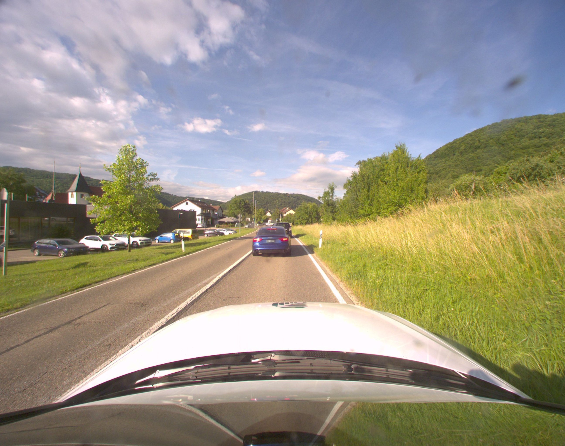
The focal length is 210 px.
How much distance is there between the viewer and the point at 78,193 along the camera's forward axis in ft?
239

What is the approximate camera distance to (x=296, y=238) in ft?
66.1

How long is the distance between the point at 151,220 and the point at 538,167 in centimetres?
3848

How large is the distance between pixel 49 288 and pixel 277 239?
686cm

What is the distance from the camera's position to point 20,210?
934 inches

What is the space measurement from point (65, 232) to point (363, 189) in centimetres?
3515

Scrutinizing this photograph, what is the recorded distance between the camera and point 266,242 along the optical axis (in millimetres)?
9175

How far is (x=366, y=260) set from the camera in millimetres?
6563

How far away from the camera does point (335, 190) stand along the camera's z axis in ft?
101

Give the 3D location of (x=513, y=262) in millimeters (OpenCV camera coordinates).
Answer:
(3954, 702, 3679)

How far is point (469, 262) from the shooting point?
14.4 feet

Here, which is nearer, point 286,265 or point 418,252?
point 418,252

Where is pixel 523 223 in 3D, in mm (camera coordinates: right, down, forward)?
(5550, 47, 4945)

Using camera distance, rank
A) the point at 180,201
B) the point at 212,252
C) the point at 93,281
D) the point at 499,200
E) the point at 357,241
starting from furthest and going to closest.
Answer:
the point at 180,201, the point at 212,252, the point at 357,241, the point at 499,200, the point at 93,281

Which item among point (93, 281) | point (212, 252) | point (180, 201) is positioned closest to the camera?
point (93, 281)

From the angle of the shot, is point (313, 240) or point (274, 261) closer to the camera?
point (274, 261)

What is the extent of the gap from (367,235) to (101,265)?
12228 mm

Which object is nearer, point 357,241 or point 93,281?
point 93,281

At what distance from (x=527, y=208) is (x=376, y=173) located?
15691 millimetres

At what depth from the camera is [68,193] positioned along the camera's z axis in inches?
2881

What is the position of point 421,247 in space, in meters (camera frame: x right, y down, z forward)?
(4.08, 0.78, 6.37)

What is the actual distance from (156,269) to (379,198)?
500 inches

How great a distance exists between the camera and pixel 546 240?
14.2 ft
